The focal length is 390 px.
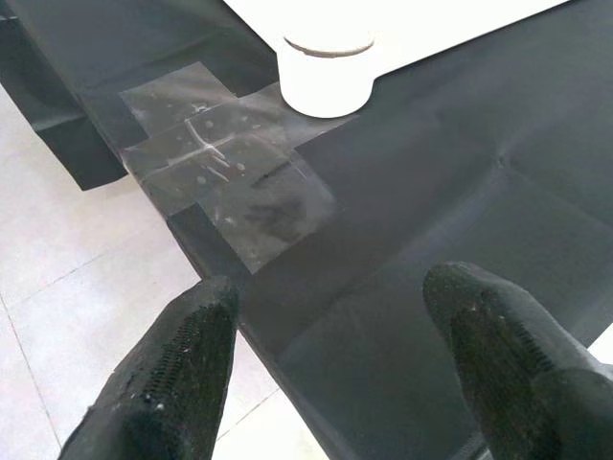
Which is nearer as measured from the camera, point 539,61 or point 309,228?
point 309,228

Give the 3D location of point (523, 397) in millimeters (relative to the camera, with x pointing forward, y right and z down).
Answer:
(63, 35, 27)

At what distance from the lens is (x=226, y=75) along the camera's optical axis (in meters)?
0.296

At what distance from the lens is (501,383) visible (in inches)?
2.71

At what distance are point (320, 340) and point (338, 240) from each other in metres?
0.057

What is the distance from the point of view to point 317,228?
219 millimetres

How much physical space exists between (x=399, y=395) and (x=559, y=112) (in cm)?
22.8

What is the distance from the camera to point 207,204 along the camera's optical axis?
0.229m

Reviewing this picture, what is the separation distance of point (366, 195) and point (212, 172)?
0.096m

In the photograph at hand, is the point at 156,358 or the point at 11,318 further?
the point at 11,318

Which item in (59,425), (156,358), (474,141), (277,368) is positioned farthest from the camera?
(59,425)

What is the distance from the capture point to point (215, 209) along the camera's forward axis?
0.227 m

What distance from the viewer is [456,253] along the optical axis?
20.9 cm

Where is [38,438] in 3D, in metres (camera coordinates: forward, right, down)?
(0.726, -0.510, 0.389)

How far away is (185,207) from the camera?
228 millimetres

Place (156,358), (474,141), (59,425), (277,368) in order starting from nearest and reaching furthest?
(156,358) → (277,368) → (474,141) → (59,425)

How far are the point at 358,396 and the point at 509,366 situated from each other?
0.115 meters

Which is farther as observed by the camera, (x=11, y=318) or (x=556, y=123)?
(x=11, y=318)

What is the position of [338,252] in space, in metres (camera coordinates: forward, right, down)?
(0.211, 0.015, 0.012)

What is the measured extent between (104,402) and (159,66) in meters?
0.298

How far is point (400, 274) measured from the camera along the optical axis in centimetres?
20.3

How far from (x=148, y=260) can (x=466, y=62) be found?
80.7 centimetres

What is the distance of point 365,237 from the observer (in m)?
0.216
